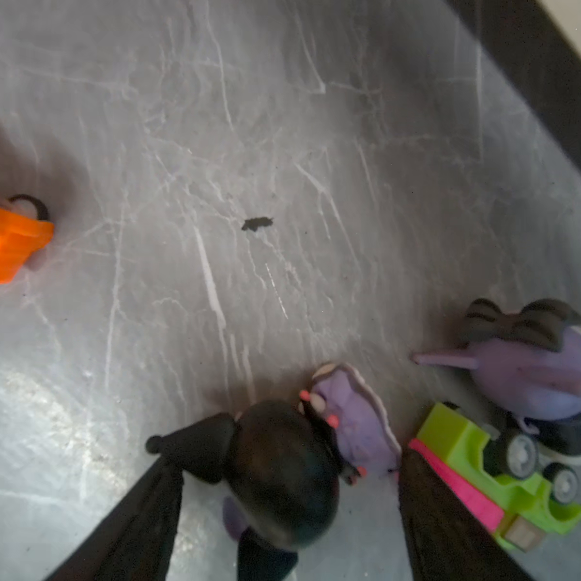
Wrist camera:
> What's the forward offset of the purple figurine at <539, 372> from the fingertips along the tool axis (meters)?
roughly 0.011 meters
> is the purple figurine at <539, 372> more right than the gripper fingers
yes
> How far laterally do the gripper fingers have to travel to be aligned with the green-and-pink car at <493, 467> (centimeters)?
right: 6.3 centimeters
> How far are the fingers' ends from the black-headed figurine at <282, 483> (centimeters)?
roughly 0.7 centimeters
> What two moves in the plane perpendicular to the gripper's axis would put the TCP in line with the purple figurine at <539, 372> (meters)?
right: 0.074 meters, then up: 0.023 meters
